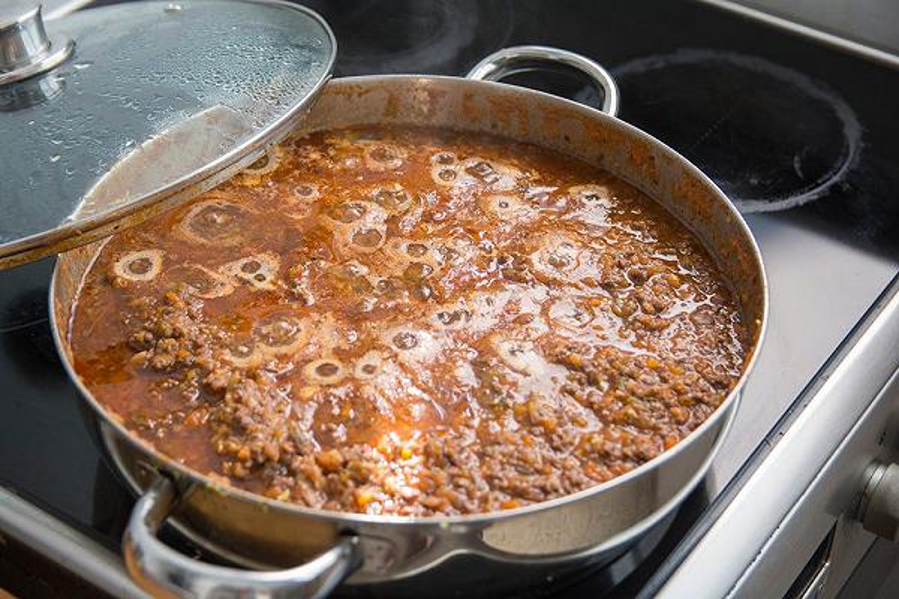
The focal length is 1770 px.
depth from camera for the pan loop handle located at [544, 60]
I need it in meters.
I'd say 0.920 m.
